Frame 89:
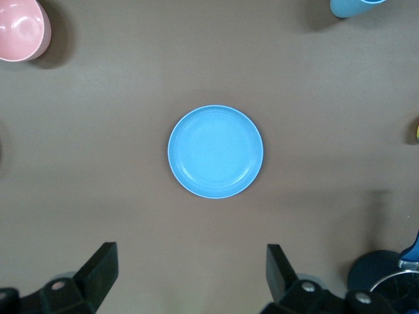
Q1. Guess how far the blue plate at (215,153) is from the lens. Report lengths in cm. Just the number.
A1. 54.2

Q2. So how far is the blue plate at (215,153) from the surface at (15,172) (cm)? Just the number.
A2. 46.0

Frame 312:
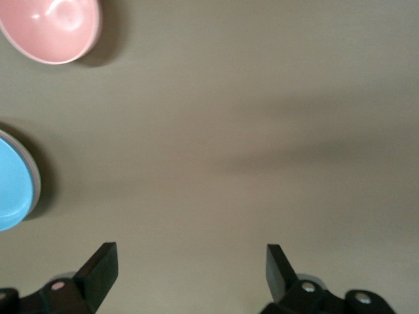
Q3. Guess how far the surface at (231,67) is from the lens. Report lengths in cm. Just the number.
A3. 40.1

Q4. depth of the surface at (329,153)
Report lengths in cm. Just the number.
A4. 44.2

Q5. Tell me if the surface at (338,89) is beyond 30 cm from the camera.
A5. Yes.

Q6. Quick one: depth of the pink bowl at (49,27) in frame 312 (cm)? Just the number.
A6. 38.0

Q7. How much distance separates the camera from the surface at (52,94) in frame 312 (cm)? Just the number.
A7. 41.9

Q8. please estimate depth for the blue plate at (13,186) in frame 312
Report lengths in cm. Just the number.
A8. 45.3

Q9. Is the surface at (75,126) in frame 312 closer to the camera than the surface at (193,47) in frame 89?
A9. Yes.

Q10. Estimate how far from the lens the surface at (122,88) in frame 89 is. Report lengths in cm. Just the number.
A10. 52.7

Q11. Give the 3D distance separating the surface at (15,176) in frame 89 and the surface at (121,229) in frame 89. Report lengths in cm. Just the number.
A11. 27.0

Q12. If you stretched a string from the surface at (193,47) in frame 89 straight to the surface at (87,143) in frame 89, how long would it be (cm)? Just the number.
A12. 30.7

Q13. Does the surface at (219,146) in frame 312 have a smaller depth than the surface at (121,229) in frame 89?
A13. Yes.

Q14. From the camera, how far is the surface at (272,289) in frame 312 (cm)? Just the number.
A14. 13.3

